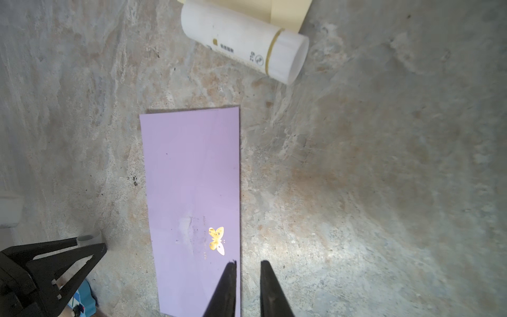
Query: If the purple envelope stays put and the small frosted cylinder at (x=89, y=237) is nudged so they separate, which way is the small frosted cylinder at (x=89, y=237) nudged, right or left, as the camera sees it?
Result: Left
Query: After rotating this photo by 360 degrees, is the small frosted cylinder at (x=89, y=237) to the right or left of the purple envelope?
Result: Left
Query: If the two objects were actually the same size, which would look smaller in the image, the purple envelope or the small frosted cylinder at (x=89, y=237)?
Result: The small frosted cylinder
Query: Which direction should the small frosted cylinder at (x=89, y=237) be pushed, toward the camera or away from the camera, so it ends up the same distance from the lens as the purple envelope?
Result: Toward the camera
